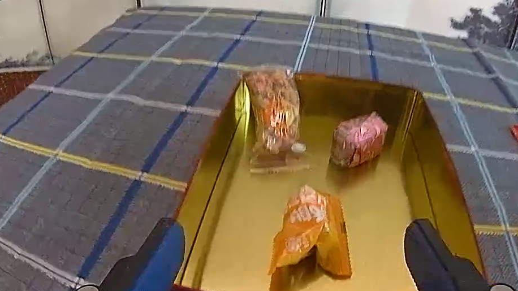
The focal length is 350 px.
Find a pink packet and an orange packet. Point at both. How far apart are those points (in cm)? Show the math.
Pink packet: at (358, 139), depth ≈ 28.9 cm
Orange packet: at (312, 233), depth ≈ 20.2 cm
Difference across the image ≈ 6.9 cm
Depth difference = 28.9 - 20.2 = 8.7 cm
Straight-line distance = sqrt(difference across the image^2 + depth difference^2) = sqrt(6.9^2 + 8.7^2) = 11.1 cm
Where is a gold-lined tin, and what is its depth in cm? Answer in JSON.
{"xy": [434, 154], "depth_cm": 27.7}
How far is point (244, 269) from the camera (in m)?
0.216
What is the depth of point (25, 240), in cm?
20.0
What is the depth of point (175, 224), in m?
0.100
